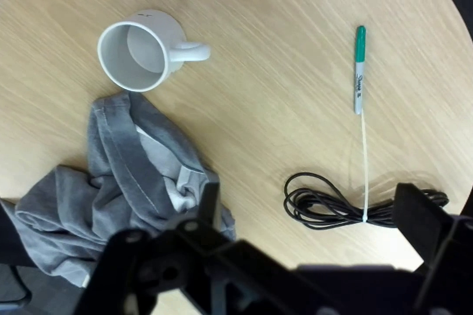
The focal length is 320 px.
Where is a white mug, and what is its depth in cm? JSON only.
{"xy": [147, 52], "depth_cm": 49.0}
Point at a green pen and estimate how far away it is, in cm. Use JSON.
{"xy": [360, 70], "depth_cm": 49.4}
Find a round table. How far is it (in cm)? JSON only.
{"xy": [260, 110], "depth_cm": 53.7}
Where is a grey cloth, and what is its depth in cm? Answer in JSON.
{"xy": [125, 175], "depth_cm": 55.0}
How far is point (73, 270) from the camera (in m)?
0.68
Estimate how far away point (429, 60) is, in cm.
49.0
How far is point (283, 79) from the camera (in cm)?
51.2
